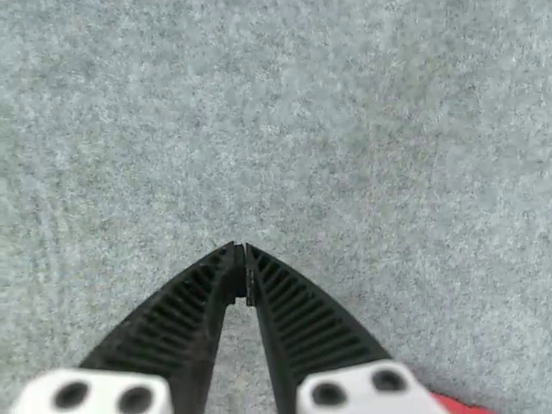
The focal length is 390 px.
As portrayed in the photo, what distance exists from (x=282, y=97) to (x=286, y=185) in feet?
0.16

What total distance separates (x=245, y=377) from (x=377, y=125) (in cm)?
16.7

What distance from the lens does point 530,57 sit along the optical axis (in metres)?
0.23

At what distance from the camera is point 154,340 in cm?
8.9

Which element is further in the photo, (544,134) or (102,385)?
(544,134)

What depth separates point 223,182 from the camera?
0.22 meters

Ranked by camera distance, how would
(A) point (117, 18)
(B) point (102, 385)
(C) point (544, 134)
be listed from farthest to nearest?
1. (C) point (544, 134)
2. (A) point (117, 18)
3. (B) point (102, 385)

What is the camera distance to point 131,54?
0.657 ft

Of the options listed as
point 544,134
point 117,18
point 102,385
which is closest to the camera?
point 102,385

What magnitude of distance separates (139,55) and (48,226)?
10.0cm

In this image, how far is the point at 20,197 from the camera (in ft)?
0.66

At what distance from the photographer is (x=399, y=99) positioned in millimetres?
224

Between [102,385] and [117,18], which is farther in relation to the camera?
[117,18]

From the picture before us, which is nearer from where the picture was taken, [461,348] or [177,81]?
[177,81]

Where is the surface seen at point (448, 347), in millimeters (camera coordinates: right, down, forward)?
(116, 95, 256)

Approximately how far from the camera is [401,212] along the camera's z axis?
234mm

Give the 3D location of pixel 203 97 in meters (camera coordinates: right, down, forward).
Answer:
(-0.036, -0.055, 0.208)

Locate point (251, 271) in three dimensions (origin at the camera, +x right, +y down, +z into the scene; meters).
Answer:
(-0.006, 0.022, 0.122)

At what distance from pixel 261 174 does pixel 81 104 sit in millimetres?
99

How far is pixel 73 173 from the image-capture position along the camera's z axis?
203 mm

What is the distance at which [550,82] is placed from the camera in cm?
23.3

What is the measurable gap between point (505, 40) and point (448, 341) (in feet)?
0.61

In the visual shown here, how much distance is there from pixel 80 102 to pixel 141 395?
168mm
